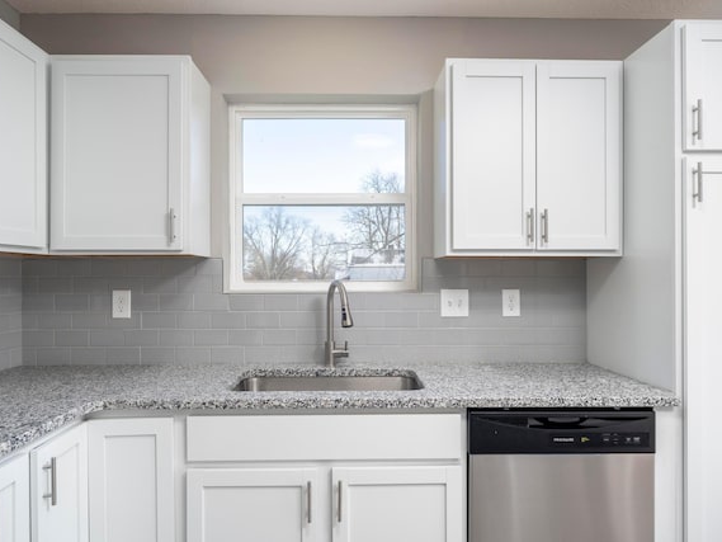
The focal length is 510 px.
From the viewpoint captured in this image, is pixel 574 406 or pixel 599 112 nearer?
pixel 574 406

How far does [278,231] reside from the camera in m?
2.48

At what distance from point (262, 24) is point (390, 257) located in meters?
1.23

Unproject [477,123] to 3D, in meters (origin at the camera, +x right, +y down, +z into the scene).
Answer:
(0.46, -0.58, 2.04)

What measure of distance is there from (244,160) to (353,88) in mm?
622

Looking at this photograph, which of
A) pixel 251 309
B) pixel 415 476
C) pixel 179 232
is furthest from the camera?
pixel 251 309

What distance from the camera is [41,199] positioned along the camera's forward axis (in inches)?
75.5

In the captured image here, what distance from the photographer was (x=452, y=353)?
2.38m

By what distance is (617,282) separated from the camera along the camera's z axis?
6.91 ft

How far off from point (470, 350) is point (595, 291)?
614 millimetres

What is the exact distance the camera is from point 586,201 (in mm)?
2037

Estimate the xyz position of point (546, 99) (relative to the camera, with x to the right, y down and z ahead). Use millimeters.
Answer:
(732, -677, 2036)

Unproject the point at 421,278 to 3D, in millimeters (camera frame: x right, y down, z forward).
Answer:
(282, 35, 2385)

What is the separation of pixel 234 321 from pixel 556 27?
2.02 meters

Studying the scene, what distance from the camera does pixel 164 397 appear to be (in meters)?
1.69

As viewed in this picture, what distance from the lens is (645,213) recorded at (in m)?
1.89

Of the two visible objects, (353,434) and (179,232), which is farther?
(179,232)

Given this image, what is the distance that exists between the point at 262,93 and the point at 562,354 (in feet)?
6.04

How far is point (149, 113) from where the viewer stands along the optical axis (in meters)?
1.99

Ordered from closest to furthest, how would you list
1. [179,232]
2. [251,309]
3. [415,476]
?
[415,476] < [179,232] < [251,309]

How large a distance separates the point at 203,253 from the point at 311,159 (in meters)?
0.69

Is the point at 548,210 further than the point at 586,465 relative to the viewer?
Yes

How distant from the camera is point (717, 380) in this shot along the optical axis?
171cm
